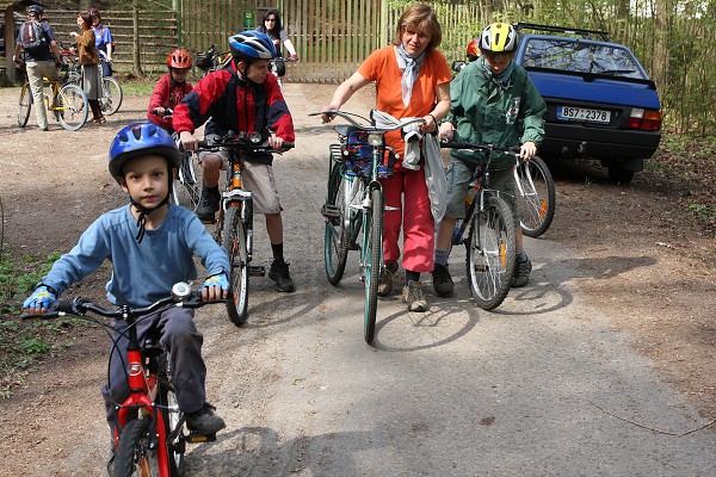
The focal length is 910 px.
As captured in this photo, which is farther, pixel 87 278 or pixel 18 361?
pixel 87 278

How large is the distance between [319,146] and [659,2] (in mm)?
6244

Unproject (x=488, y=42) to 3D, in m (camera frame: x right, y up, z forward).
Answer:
(0.95, 1.43, 6.62)

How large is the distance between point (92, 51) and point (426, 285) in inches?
459

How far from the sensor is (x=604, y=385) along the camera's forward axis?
216 inches

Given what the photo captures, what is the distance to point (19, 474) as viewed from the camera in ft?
14.9

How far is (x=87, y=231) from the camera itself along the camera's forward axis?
12.6 ft

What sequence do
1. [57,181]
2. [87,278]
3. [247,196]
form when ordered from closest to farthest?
[247,196]
[87,278]
[57,181]

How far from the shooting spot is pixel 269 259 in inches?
322

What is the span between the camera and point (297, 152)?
46.2ft

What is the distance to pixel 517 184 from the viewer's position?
9.37 m

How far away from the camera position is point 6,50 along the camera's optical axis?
24.8 metres

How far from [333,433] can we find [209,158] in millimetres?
2667

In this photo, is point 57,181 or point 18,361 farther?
point 57,181

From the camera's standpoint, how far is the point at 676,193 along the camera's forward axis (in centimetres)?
1205

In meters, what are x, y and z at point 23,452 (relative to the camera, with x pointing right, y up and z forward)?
(-1.76, -1.12, 4.77)

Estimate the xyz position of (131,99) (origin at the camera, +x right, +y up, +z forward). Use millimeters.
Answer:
(-5498, 3380, 22094)

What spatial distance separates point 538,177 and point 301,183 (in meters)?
3.44

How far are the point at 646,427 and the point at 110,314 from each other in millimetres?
2990

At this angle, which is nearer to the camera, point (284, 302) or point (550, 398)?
point (550, 398)

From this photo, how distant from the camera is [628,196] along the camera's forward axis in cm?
1154

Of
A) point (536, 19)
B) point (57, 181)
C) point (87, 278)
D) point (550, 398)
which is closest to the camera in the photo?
point (550, 398)

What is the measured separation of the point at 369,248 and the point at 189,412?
8.07 feet
